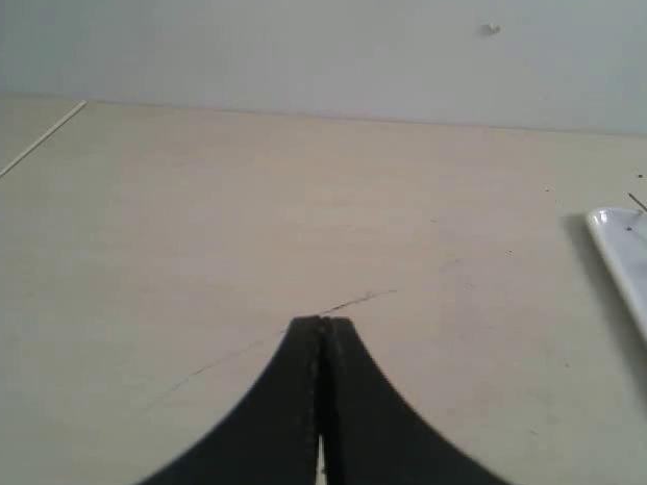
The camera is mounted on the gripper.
The estimated depth of pixel (79, 266) from the camera is 42 cm.
The estimated depth of pixel (31, 266) from the camera is 42 cm.
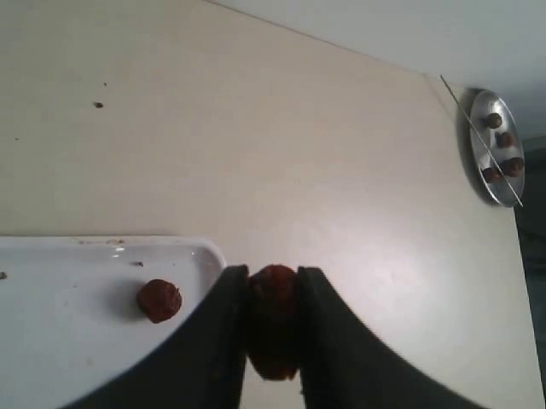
The estimated depth of pixel (431, 248) from the camera is 56 cm.
The estimated depth of pixel (519, 143) from the camera is 79 cm.
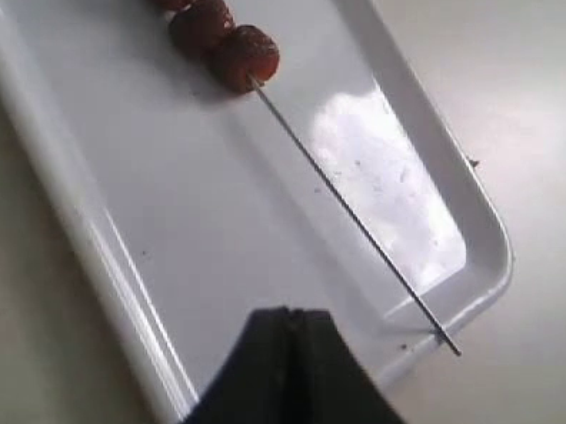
The estimated depth of pixel (42, 261) from the camera is 21 cm.
The estimated depth of pixel (46, 59) from the camera is 24 cm.
